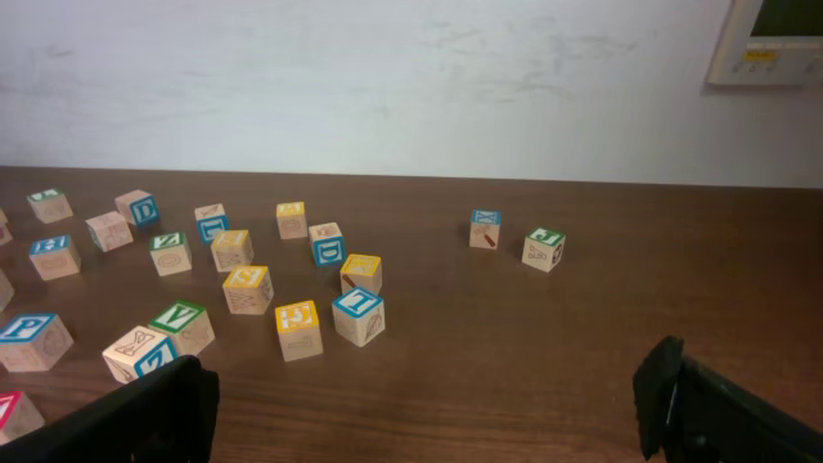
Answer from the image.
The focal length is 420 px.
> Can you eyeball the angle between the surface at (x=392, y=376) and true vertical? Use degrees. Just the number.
90
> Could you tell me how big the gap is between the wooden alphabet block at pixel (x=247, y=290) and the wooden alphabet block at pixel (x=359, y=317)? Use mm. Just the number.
72
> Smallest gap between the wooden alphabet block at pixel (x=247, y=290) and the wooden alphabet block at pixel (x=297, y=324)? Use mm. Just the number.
37
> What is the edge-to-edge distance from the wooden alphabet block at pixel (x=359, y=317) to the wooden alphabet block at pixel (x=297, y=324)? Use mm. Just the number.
13
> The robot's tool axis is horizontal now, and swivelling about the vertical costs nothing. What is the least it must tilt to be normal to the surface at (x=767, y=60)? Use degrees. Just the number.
2
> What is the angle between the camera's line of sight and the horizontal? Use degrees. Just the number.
30
